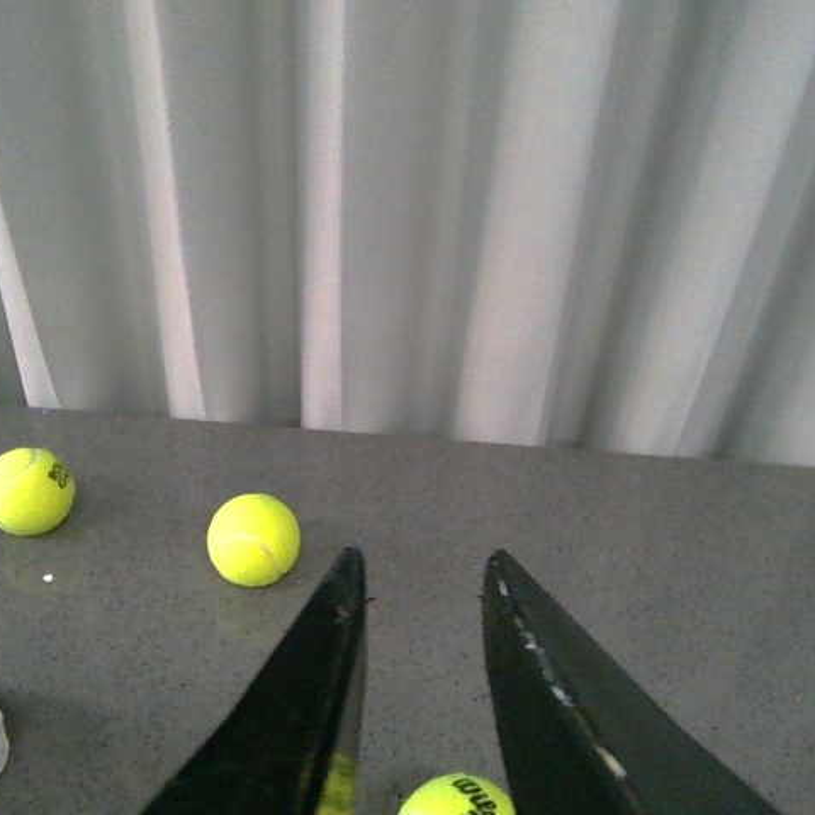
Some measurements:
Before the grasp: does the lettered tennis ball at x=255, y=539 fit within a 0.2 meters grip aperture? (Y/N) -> Y
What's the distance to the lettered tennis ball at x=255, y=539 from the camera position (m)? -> 0.473 meters
